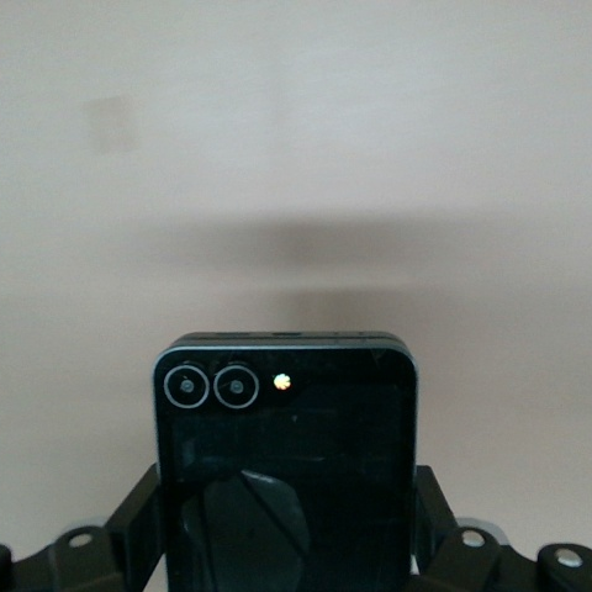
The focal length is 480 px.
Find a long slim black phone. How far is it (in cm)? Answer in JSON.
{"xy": [287, 428], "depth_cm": 13.2}
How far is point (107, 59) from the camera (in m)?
0.26
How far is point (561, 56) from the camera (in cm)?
26.0
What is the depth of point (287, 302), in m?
0.30
